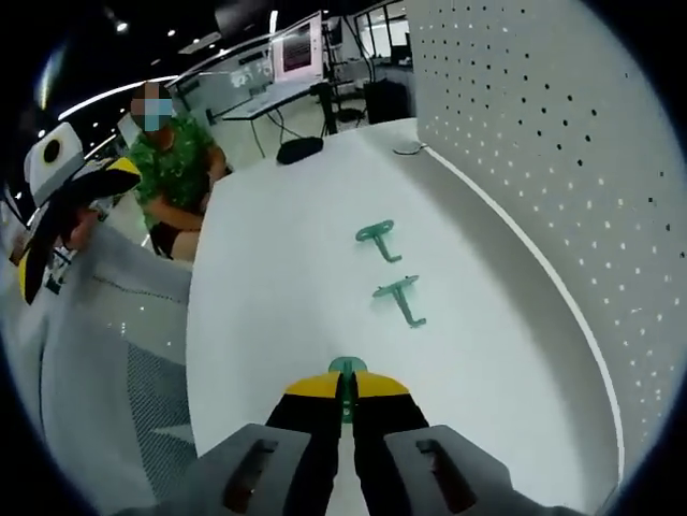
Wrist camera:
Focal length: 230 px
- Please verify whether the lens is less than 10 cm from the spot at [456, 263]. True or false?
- False.
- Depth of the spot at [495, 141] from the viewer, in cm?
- Roughly 19.5 cm.
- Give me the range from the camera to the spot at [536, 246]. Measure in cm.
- 19.5 cm.
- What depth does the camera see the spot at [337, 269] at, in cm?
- 23.9 cm from the camera.
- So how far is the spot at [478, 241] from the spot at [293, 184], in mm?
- About 294 mm, straight-line.
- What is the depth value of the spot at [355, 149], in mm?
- Around 398 mm.
